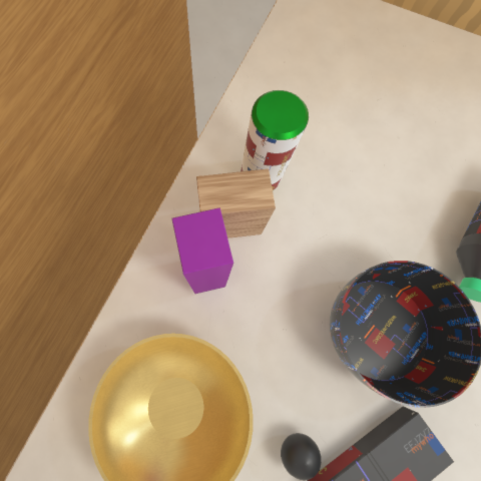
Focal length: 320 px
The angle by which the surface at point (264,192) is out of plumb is 90 degrees.
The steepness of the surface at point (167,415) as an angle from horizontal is 0 degrees.
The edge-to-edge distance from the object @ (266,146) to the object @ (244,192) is 1.1 cm.
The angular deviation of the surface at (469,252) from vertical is 10 degrees.
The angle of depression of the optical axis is 75 degrees.
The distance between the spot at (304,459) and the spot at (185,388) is 13.5 cm.
